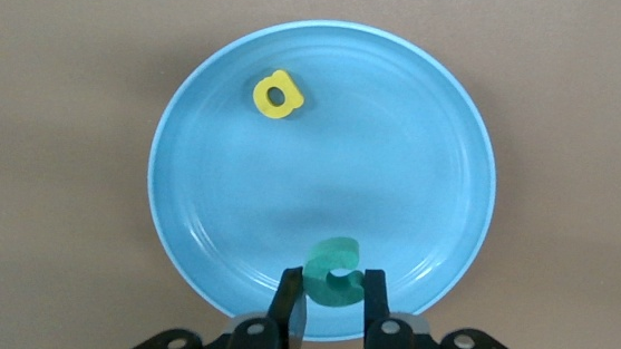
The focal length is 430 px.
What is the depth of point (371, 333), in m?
0.115
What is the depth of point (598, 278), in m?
0.303
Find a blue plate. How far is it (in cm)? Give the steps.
Location: (382, 162)
Endpoints: (148, 169), (494, 165)
Apparent span = sqrt((494 - 148)^2 + (169 - 165)^2) = 346 px
Actual span ≈ 19.3 cm
Distance from the camera = focal length * actual span / apparent span = 430 * 19.3 / 346 = 24.0 cm
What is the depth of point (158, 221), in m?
0.244
